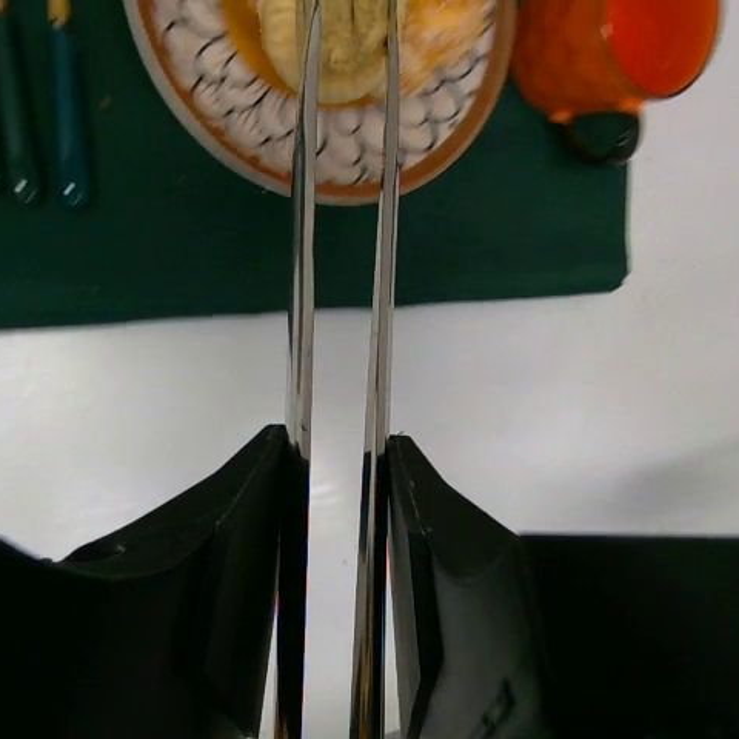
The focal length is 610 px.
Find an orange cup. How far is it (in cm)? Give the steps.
Pixel: (587, 57)
Edge pixels: (516, 82), (692, 82)
Size in pixels = 692 - 516 = 176 px
Real size ≈ 9.9 cm
Distance from the camera = focal length × real size / size in pixels = 610 × 9.9 / 176 = 34.3 cm
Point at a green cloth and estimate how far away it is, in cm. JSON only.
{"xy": [177, 237], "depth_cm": 32.2}
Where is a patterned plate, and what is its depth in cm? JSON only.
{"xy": [197, 45], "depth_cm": 29.4}
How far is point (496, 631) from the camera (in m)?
0.039
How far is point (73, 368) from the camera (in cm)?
32.4
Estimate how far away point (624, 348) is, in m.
0.480
